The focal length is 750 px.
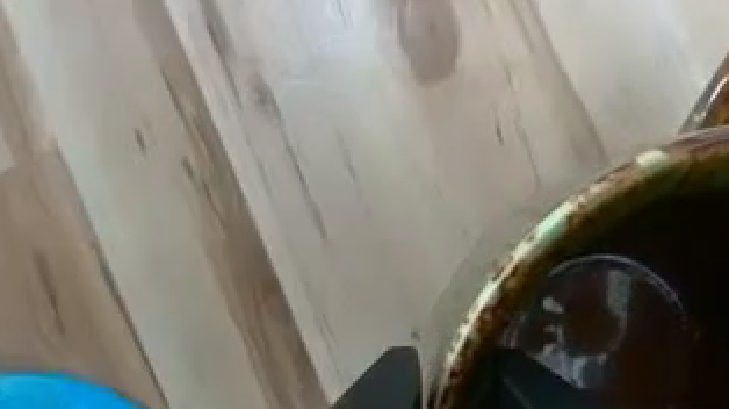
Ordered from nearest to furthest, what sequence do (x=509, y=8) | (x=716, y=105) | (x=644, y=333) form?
(x=716, y=105)
(x=644, y=333)
(x=509, y=8)

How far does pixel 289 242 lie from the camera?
224mm

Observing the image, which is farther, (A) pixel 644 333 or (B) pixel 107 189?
(B) pixel 107 189

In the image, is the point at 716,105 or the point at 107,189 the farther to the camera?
the point at 107,189

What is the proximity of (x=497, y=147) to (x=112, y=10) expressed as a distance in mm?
120

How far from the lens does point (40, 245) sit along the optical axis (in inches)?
9.03

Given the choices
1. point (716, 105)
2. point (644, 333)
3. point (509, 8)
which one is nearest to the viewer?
point (716, 105)

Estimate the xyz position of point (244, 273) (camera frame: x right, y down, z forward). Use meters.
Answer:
(-0.035, 0.021, 0.225)

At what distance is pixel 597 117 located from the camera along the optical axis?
0.714 feet

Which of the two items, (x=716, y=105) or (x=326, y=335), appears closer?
(x=716, y=105)

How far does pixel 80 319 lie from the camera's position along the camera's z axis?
8.98 inches

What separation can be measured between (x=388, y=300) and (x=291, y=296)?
29mm

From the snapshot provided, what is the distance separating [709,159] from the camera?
90mm

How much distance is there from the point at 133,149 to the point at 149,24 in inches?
1.46

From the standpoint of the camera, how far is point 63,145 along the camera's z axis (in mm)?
229

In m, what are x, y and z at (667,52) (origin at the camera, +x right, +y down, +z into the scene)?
(0.088, -0.044, 0.216)

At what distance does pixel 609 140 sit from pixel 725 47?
1.67 inches

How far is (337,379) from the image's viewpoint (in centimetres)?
22.2

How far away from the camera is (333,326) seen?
0.223 metres

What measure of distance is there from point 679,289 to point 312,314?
10.5 centimetres

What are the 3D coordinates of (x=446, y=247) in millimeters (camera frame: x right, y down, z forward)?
(24, 13, 221)

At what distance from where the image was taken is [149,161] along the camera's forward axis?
0.745 feet

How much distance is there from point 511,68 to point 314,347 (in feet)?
0.329
